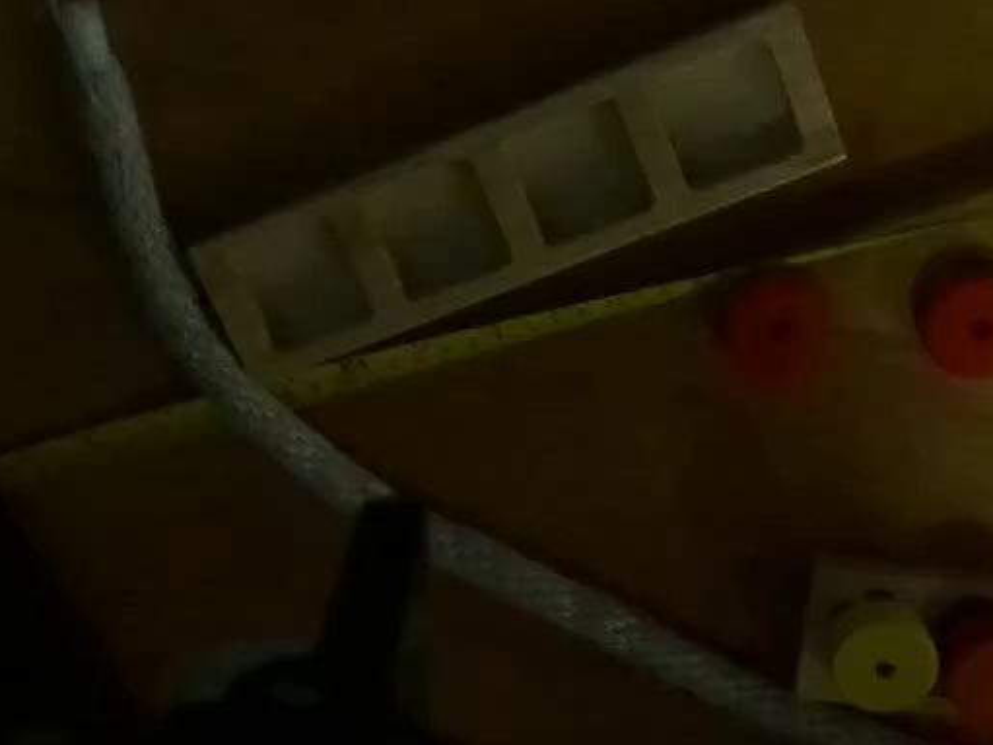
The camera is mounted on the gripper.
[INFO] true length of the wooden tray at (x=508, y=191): 21.2 cm
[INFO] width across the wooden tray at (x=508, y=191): 5.5 cm
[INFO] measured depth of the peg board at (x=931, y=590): 50.7 cm
